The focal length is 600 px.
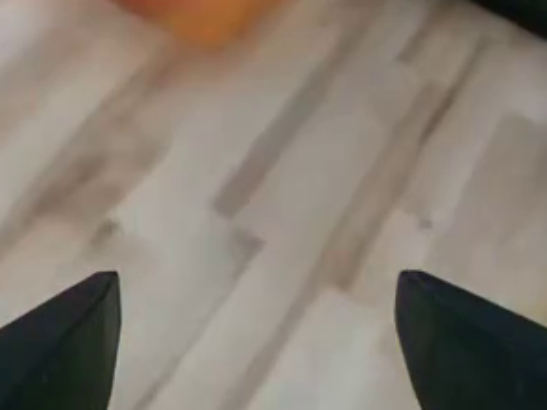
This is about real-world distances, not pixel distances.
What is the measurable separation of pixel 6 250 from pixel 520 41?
0.415 metres

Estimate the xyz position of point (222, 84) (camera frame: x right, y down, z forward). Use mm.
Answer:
(-37, -87, 425)

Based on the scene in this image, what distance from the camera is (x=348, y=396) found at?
34.3 centimetres

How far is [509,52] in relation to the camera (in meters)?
0.484

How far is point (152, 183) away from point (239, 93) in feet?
0.313

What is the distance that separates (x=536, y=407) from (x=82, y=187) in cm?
33.6

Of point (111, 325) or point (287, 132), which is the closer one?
point (111, 325)

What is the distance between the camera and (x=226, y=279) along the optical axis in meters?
0.360

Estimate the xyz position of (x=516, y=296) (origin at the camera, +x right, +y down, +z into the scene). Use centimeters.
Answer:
(14.9, 5.6, 38.9)

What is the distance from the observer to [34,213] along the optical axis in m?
0.356

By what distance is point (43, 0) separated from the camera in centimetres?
43.2

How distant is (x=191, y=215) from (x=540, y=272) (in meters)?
0.224

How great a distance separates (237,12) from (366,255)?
19.0 cm

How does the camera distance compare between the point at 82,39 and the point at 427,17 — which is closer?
the point at 82,39

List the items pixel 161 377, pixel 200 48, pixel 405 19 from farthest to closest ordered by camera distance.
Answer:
pixel 405 19 → pixel 200 48 → pixel 161 377

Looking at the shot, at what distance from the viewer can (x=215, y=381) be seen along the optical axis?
33.3cm

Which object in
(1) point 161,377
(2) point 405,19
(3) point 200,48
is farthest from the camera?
(2) point 405,19

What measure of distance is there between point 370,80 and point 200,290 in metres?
0.206

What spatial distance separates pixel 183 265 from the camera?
359 millimetres

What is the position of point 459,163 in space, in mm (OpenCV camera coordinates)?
(126, -29, 428)

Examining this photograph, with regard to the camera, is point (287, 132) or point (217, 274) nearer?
point (217, 274)

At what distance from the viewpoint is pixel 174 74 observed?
42.2cm

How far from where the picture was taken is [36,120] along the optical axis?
385 mm
